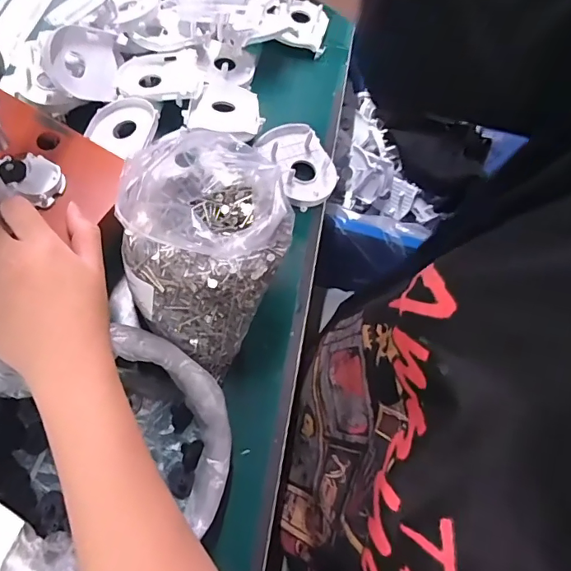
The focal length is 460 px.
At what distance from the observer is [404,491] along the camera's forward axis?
0.766ft

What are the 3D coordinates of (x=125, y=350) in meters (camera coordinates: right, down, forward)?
(-0.109, 0.043, 0.299)

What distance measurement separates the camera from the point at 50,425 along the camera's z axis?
9.80 inches

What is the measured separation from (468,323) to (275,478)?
7.52 inches

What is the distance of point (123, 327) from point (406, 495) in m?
0.193

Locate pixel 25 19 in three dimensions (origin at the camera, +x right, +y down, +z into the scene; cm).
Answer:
(-29.2, -29.9, 44.8)

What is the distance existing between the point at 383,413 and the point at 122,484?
153 millimetres

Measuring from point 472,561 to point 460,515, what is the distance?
16 millimetres

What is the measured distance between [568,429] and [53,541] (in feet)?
0.881

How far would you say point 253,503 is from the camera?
13.21 inches

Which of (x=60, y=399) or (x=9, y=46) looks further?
(x=9, y=46)

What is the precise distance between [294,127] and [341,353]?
9.03 inches

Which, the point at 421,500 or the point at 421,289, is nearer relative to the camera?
the point at 421,500

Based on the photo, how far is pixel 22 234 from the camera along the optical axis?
0.254m

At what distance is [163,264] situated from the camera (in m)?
0.278

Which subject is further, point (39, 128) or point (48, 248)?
point (39, 128)

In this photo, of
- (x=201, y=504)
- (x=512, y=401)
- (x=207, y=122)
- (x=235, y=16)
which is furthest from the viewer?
(x=235, y=16)

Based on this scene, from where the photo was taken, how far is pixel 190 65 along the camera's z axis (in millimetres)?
441

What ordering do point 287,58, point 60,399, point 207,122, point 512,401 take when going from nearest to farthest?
point 512,401 < point 60,399 < point 207,122 < point 287,58

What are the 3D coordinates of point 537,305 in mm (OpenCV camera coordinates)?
(102, 7, 219)

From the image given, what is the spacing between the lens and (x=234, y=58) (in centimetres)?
46.4

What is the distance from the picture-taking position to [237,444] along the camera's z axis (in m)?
0.347

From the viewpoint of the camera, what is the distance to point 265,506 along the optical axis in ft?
1.113
